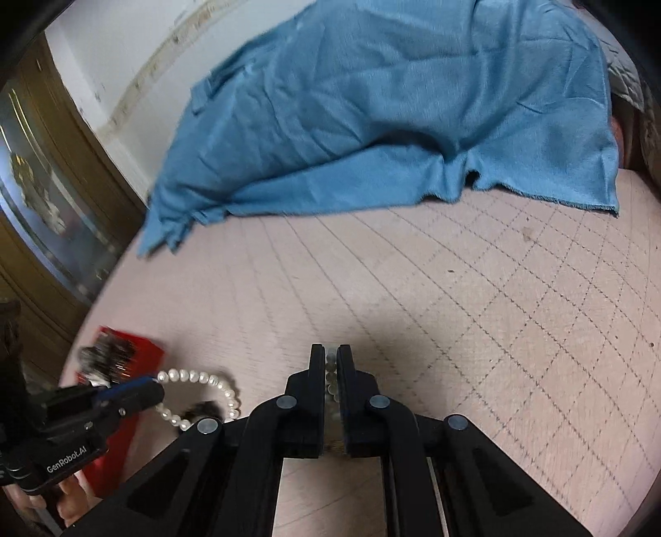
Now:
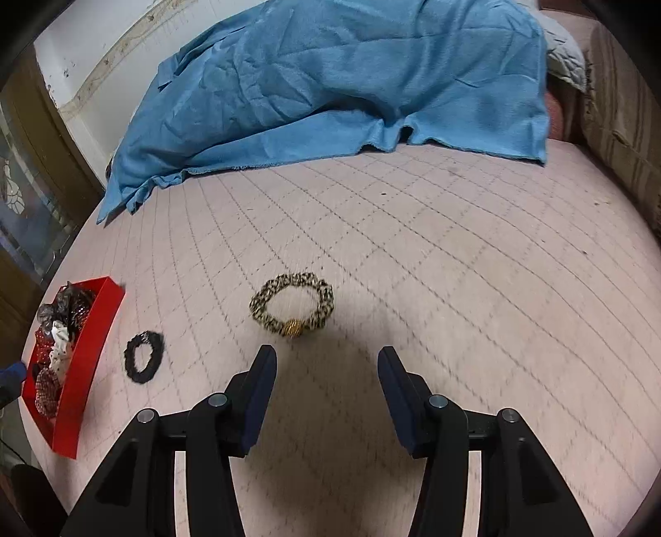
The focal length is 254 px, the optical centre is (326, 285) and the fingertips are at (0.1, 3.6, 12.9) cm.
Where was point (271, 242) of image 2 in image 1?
[320, 331]
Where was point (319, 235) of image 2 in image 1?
[376, 329]
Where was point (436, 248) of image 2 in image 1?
[507, 358]
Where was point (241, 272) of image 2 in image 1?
[286, 362]
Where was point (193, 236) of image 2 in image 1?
[235, 300]
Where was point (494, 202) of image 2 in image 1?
[572, 282]
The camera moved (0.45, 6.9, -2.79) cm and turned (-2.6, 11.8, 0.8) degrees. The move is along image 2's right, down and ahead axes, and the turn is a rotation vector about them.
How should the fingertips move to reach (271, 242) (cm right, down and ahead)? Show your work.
Match in image 1: (320, 331)
Lens distortion: small
Corrected for the turn = (320, 331) rotated by (2.6, -11.8, -0.8) degrees = (267, 321)
Parallax in y = 321 − 242 = 79 px
Pixels from centre = 321 − 285 = 36 px
Depth = (focal length × move down − pixels from centre × move ahead) / parallax = (254 × 6.9 − 36 × (-2.79)) / 79 = (1752.6 − (-100.44)) / 79 = 1853.04 / 79 = 23.5 cm
Right of the camera = (x − centre x) × depth / focal length = (271 − 326) × 23.5 / 254 = -5.1 cm
Down from the camera = (y − centre y) × depth / focal length = (242 − 285) × 23.5 / 254 = -4.0 cm
From the fingertips = (right, down, depth) − fingertips = (-5.1, -4.0, 23.5) − (0.1, 3.6, 12.9) = (-5.2, -7.6, 10.6) cm
Between the fingers? no
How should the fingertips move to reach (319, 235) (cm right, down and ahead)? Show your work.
Match in image 1: (376, 329)
Lens distortion: small
Corrected for the turn = (376, 329) rotated by (2.6, -11.8, -0.8) degrees = (323, 316)
Parallax in y = 316 − 235 = 81 px
Pixels from centre = 316 − 285 = 31 px
Depth = (focal length × move down − pixels from centre × move ahead) / parallax = (254 × 6.9 − 31 × (-2.79)) / 81 = (1752.6 − (-86.49)) / 81 = 1839.09 / 81 = 22.7 cm
Right of the camera = (x − centre x) × depth / focal length = (319 − 326) × 22.7 / 254 = -0.6 cm
Down from the camera = (y − centre y) × depth / focal length = (235 − 285) × 22.7 / 254 = -4.5 cm
From the fingertips = (right, down, depth) − fingertips = (-0.6, -4.5, 22.7) − (0.1, 3.6, 12.9) = (-0.7, -8.1, 9.8) cm
Between the fingers? no
